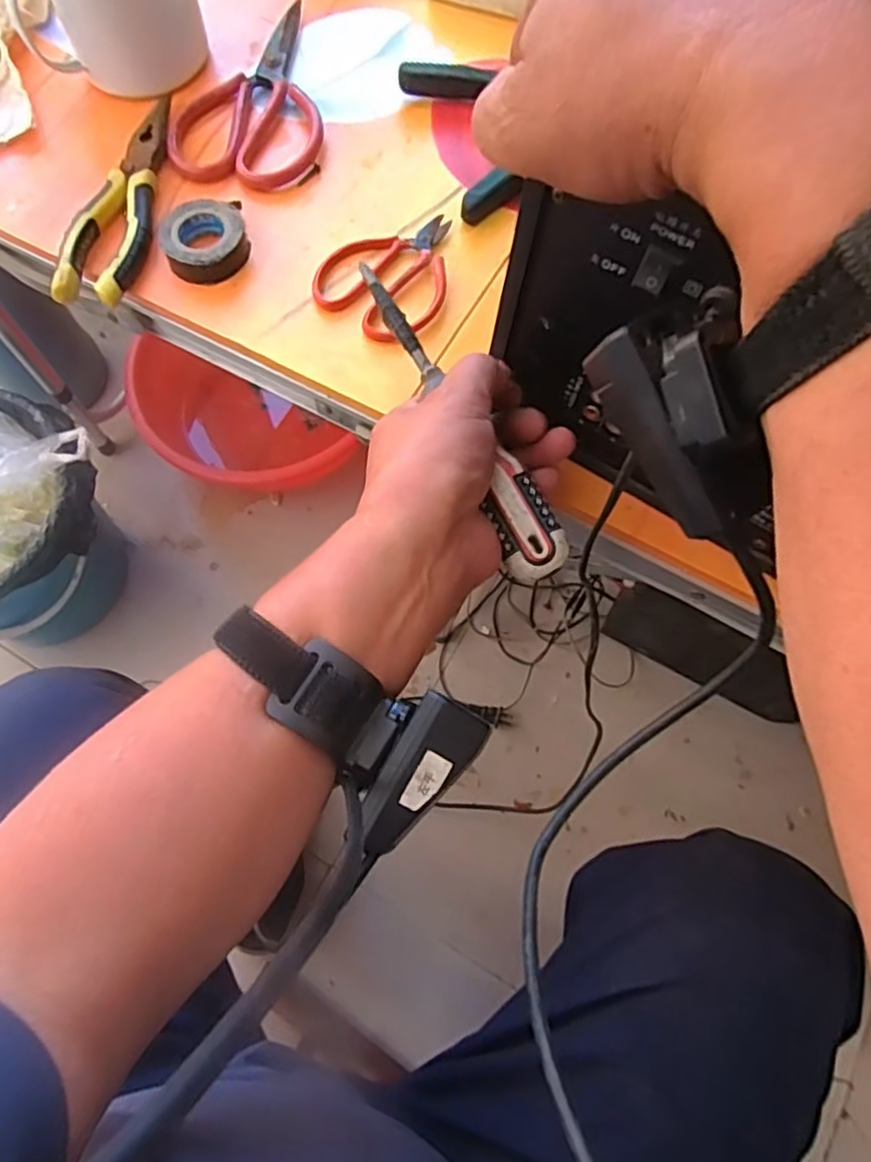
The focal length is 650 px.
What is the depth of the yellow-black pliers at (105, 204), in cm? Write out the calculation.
Opposite edges: (157, 99), (78, 296)
Actual size across the line of sight ≈ 14.2 cm
Size in pixels = √((157 - 78)² + (296 - 99)²) = 212 px
Distance from the camera = focal length · actual size / size in pixels = 650 · 14.2 / 212 = 43.5 cm
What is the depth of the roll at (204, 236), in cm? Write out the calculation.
Opposite edges: (158, 242), (250, 242)
Actual size across the line of sight ≈ 6.0 cm
Size in pixels = 250 - 158 = 92 px
Distance from the camera = focal length · actual size / size in pixels = 650 · 6.0 / 92 = 42.4 cm
